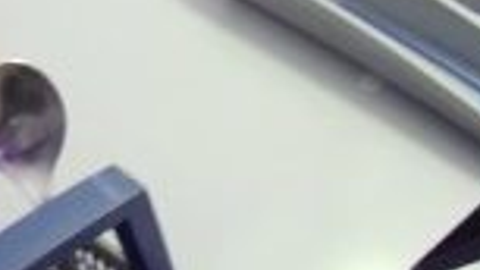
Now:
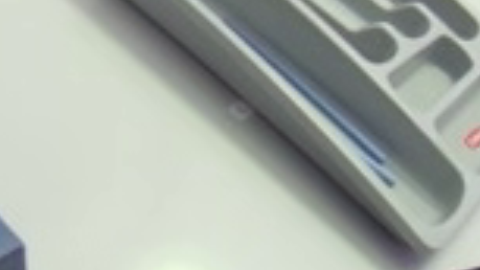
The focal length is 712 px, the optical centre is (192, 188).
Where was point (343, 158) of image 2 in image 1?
[467, 107]
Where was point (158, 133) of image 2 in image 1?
[295, 115]
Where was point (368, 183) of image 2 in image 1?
out of view
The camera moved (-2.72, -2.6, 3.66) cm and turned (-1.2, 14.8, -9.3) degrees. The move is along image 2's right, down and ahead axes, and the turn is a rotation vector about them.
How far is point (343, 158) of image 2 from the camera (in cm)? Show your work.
In image 1: (467, 107)
Lens distortion: too large to triangulate
Depth ≈ 47.5 cm
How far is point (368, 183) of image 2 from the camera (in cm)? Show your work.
In image 1: out of view, so can't triangulate
Depth ≈ 47.1 cm
